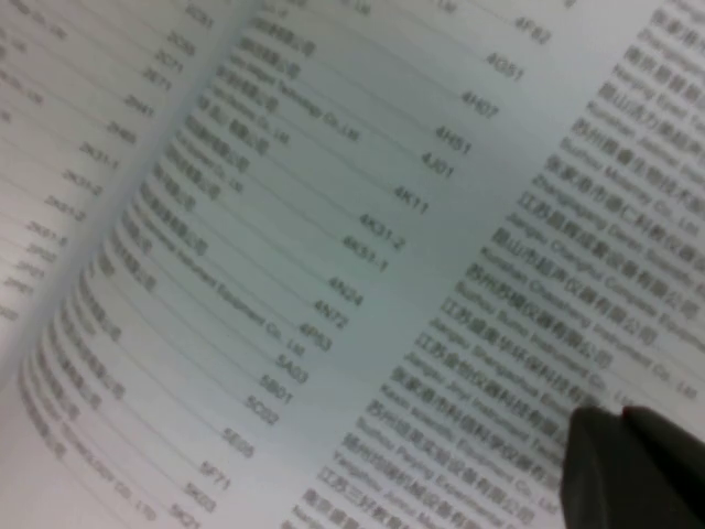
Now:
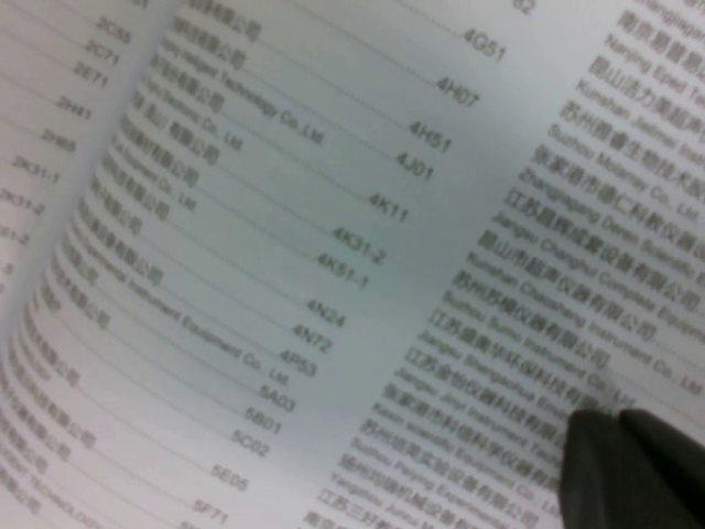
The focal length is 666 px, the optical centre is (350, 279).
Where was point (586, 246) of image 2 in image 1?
[593, 250]
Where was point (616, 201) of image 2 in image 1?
[622, 211]
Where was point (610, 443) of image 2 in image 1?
on the gripper
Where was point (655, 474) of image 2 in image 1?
on the gripper
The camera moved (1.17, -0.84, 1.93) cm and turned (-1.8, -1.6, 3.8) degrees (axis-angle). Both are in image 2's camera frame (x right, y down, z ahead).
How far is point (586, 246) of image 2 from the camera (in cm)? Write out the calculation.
Match in image 1: (593, 250)
Lens distortion: small
Corrected for the turn = (593, 250) rotated by (1.8, 1.6, -3.8) degrees = (612, 212)
Disparity in y = 212 - 246 = -34 px
Pixels from centre = 212 - 279 = -67 px
Depth = (focal length * move down - pixels from centre * move ahead) / disparity = (666 * (-0.84) - (-67) * 1.93) / (-34) = (-559.44 - (-129.31)) / (-34) = -430.13 / (-34) = 12.7 cm
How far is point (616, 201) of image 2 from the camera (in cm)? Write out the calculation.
Match in image 1: (622, 211)
Lens distortion: small
Corrected for the turn = (622, 211) rotated by (1.8, 1.6, -3.8) degrees = (639, 170)
Disparity in y = 170 - 201 = -31 px
Pixels from centre = 170 - 279 = -109 px
Depth = (focal length * move down - pixels from centre * move ahead) / disparity = (666 * (-0.84) - (-109) * 1.93) / (-31) = (-559.44 - (-210.37)) / (-31) = -349.07 / (-31) = 11.3 cm
